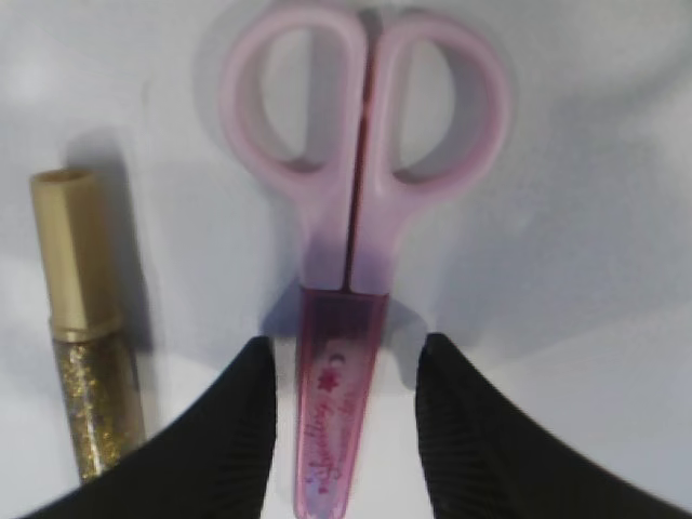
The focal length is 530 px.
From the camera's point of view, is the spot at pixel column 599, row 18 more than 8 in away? No
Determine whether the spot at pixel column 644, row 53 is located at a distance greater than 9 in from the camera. No
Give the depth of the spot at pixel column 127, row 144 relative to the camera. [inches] 4.0 in
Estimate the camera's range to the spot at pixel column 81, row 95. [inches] 3.9 in
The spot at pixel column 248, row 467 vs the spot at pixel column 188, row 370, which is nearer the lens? The spot at pixel column 248, row 467
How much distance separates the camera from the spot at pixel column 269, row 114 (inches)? 4.0 in
